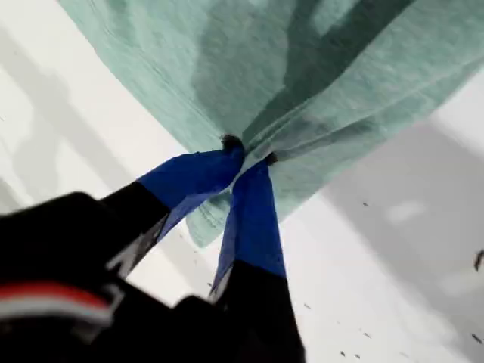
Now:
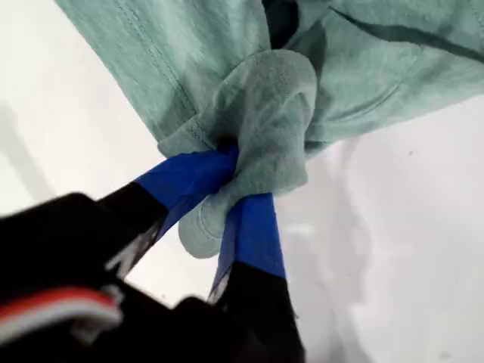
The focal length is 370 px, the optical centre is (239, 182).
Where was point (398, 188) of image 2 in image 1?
out of view
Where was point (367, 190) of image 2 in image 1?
out of view
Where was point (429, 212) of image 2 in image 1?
out of view
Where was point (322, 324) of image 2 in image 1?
out of view
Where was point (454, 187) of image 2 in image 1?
out of view
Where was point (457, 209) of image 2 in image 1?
out of view
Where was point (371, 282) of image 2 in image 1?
out of view
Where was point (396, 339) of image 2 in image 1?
out of view
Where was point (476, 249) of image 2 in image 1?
out of view
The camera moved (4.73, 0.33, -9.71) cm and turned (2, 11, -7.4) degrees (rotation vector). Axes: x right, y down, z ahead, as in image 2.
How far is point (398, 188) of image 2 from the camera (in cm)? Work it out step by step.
Match in image 1: out of view, so can't triangulate
Estimated depth ≈ 20.9 cm
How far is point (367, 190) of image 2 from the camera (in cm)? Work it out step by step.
Match in image 1: out of view, so can't triangulate
Estimated depth ≈ 21.7 cm
